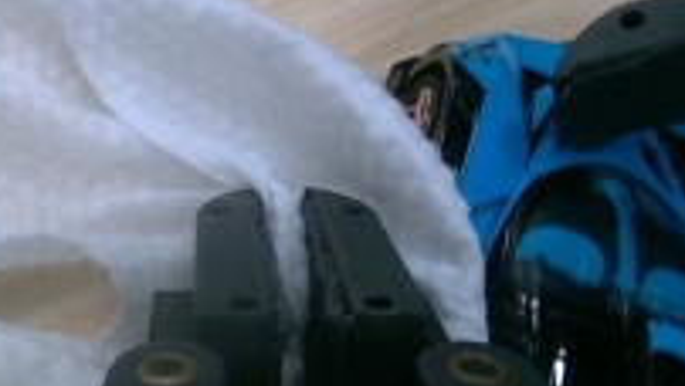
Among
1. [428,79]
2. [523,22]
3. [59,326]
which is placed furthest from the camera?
[523,22]

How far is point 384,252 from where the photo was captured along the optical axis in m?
0.08

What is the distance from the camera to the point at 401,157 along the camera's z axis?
0.10 meters

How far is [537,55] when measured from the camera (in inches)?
5.30

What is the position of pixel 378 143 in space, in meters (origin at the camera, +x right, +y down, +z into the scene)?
(0.004, -0.006, 0.096)

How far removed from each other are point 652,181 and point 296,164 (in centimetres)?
6.2

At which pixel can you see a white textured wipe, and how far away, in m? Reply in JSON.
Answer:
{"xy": [1, 120], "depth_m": 0.088}

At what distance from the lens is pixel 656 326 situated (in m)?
0.10

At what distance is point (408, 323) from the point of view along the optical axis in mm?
72

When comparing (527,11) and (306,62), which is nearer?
(306,62)

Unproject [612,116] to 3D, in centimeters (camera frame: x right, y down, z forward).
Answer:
(3.7, -1.1, 11.2)

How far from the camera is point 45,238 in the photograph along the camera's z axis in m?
0.09

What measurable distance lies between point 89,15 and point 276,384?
5.7cm

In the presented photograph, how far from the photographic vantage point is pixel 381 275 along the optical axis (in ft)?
0.25

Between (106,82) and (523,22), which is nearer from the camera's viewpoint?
(106,82)

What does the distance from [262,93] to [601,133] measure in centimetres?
5.1

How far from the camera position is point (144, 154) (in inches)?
3.70

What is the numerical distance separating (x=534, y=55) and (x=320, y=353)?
76 mm
